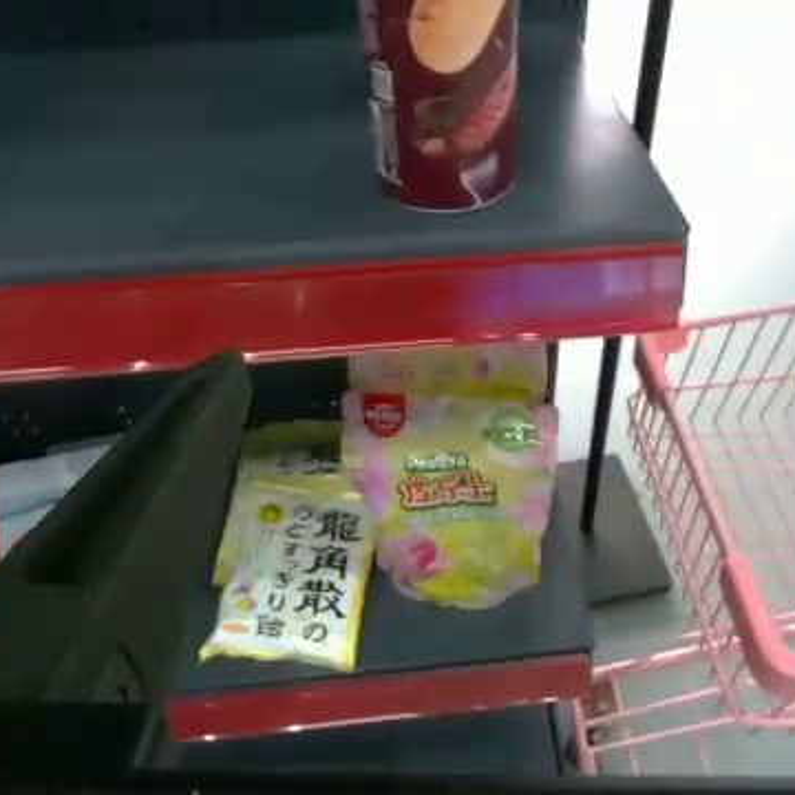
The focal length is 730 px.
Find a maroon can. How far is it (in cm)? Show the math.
Location: (440, 100)
Opposite edges: (369, 106), (515, 106)
Size in pixels = 515 - 369 = 146 px
Physical size: about 6.1 cm
Distance = focal length * physical size / size in pixels = 730 * 6.1 / 146 = 30.5 cm
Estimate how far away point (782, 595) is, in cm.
121.3
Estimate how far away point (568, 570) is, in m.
0.670
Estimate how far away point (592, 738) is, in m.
0.954
